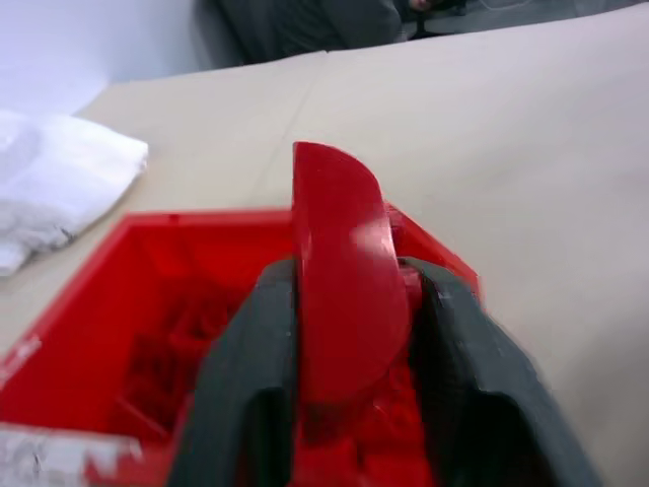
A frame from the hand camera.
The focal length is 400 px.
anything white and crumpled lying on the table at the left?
Yes, there's a white, cloth-like item at the left.
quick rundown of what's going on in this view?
A dark two-finger gripper is holding a red piece with a rounded edge above an open red bin. More red pieces are in the bin, which sits on a pale tabletop.
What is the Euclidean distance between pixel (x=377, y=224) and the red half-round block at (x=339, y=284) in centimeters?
1.8
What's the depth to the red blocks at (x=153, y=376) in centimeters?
20.6
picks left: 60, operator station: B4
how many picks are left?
60 picks
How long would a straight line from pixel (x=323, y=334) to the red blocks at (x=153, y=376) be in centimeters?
17.5
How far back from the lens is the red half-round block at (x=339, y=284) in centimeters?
7.0
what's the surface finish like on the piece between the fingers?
smooth and glossy
